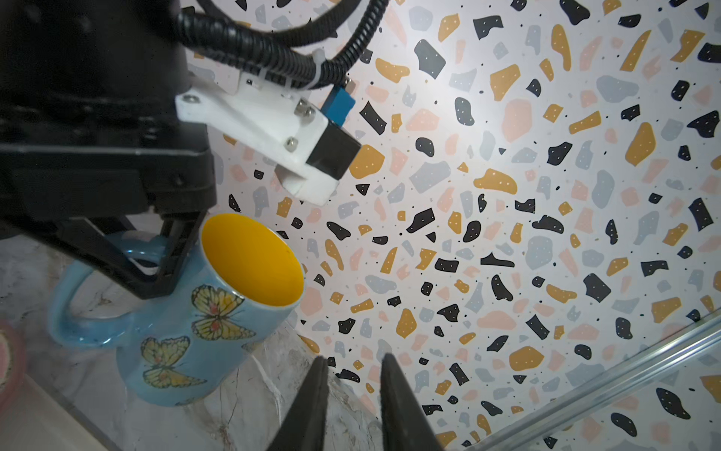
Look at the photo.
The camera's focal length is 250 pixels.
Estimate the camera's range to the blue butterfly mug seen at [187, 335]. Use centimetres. Approximately 15 cm
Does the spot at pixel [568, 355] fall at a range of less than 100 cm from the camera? Yes
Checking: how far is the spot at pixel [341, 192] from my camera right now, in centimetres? Approximately 49 cm
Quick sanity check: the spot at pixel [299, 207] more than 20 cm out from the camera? Yes
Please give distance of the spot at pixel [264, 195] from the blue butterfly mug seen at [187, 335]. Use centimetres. Approximately 38 cm
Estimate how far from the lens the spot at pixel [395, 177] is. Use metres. Approximately 0.47 m
